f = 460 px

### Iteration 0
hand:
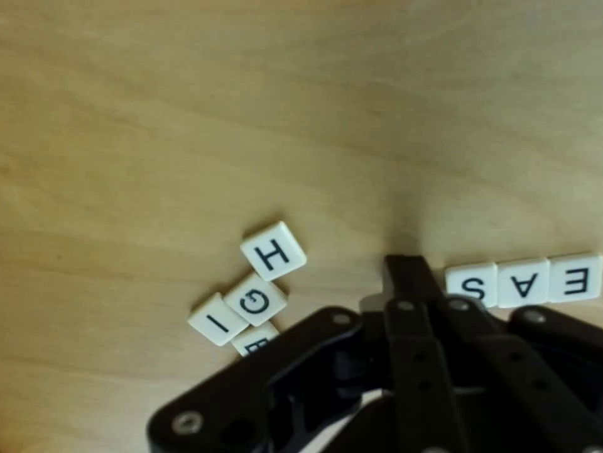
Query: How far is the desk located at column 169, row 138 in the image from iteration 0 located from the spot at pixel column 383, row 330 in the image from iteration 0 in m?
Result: 0.093

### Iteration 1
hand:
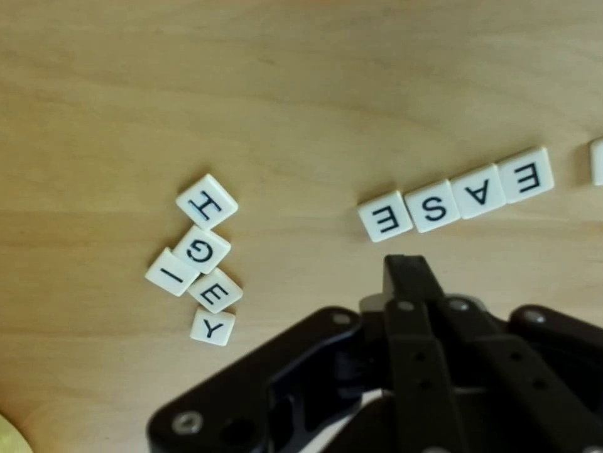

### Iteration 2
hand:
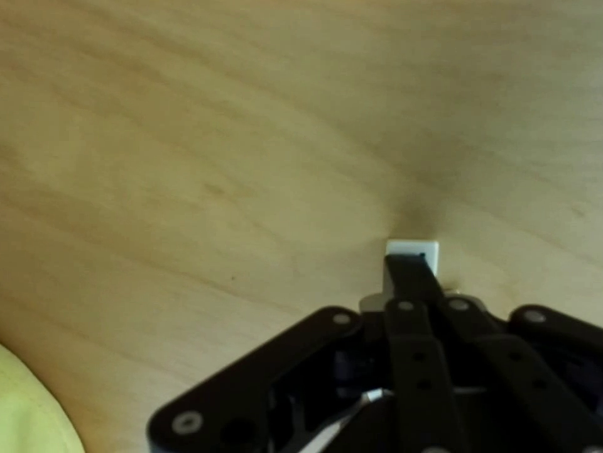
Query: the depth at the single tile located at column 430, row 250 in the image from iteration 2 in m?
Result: 0.168
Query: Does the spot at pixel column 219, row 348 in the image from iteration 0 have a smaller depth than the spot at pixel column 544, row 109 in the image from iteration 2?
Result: No
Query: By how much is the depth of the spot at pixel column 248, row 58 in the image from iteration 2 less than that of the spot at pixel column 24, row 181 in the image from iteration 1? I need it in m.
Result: 0.038
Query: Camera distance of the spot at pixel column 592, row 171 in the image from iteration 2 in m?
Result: 0.150
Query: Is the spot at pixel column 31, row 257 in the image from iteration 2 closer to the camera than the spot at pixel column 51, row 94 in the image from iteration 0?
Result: No
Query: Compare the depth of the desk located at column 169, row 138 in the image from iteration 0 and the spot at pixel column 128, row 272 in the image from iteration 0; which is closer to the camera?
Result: desk located at column 169, row 138 in the image from iteration 0
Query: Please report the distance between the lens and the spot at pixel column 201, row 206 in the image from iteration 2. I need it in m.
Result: 0.178
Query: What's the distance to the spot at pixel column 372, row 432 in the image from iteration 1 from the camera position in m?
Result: 0.084
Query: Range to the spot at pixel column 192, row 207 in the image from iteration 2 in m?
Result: 0.178
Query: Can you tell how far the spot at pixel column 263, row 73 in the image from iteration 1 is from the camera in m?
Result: 0.166
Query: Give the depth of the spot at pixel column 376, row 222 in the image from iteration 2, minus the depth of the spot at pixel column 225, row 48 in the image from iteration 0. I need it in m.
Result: 0.028
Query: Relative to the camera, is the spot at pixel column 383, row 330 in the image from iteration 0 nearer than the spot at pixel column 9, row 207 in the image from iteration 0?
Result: Yes
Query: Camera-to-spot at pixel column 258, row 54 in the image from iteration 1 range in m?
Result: 0.163
